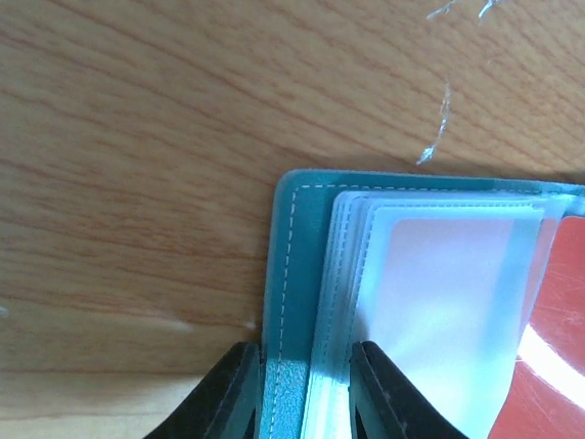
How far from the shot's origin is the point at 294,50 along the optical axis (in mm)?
78

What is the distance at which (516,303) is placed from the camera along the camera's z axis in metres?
0.11

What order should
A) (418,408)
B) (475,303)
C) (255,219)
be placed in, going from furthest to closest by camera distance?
(475,303)
(255,219)
(418,408)

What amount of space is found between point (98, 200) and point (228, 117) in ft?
0.10

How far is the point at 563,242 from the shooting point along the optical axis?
0.11 m

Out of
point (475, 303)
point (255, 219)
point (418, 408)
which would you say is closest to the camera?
point (418, 408)

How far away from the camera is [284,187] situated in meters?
0.08

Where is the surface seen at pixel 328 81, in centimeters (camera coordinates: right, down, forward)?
(0.7, -2.8, 8.2)

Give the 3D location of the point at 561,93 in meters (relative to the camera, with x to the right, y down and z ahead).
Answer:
(0.070, -0.033, 0.102)

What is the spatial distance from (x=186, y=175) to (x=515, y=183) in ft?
0.28

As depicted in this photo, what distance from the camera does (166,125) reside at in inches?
2.94

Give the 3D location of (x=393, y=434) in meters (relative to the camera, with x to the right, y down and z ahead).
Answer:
(0.016, 0.033, 0.061)

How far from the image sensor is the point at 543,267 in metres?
0.11

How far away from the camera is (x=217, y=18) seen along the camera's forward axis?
2.82 inches

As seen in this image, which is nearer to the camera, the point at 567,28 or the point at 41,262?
the point at 41,262

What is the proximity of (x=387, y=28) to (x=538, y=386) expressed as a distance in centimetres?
11.9

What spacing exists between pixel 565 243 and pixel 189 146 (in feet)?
0.35

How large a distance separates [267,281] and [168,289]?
0.02m

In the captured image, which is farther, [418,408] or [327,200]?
[327,200]

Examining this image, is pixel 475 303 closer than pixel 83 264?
No

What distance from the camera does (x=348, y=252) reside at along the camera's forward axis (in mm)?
89

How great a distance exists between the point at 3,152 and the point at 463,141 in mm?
96

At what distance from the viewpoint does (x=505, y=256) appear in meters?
0.11
